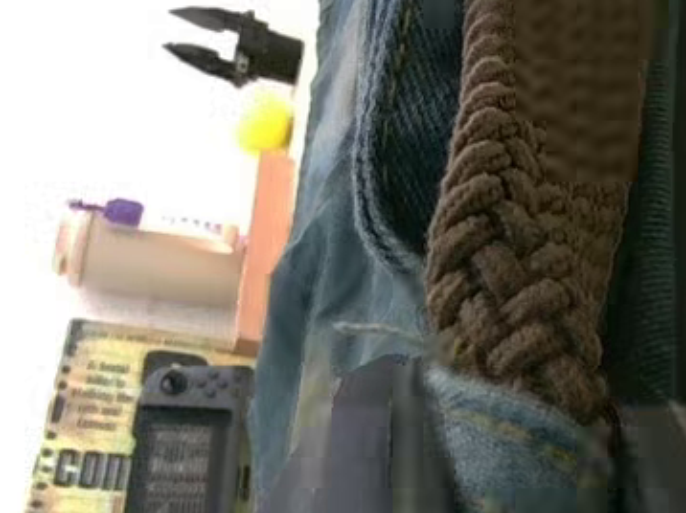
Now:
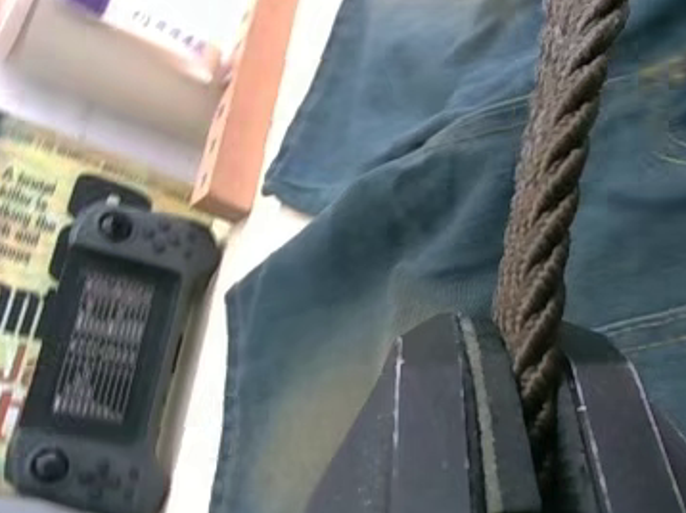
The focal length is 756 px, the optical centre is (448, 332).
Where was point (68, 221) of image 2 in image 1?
[140, 390]
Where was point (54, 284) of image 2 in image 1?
[135, 443]
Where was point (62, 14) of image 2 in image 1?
[112, 234]
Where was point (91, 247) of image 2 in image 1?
[154, 404]
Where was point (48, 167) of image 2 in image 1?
[122, 353]
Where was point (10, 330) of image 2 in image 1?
[106, 487]
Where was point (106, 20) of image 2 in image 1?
[142, 228]
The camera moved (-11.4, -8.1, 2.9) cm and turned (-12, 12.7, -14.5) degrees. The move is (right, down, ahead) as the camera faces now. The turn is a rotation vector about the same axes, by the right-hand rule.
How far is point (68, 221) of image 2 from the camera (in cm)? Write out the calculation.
Same point in image 1: (140, 390)
Lens distortion: small
Corrected for the turn = (140, 390) rotated by (12, -12.7, 14.5) degrees = (-70, 114)
Disparity in x = -70 − 68 = -138 px
Pixels from centre = -70 − 448 = -518 px
Depth = (focal length × move right − pixels from centre × move ahead) / disparity = (756 × (-11.4) − (-518) × 2.9) / (-138) = (-8618.4 − (-1502.2)) / (-138) = -7116.2 / (-138) = 51.6 cm
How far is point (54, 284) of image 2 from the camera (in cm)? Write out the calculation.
Same point in image 1: (135, 443)
Lens distortion: small
Corrected for the turn = (135, 443) rotated by (12, -12.7, 14.5) degrees = (-85, 173)
Disparity in x = -85 − 54 = -139 px
Pixels from centre = -85 − 448 = -533 px
Depth = (focal length × move right − pixels from centre × move ahead) / disparity = (756 × (-11.4) − (-533) × 2.9) / (-139) = (-8618.4 − (-1545.7)) / (-139) = -7072.7 / (-139) = 50.9 cm
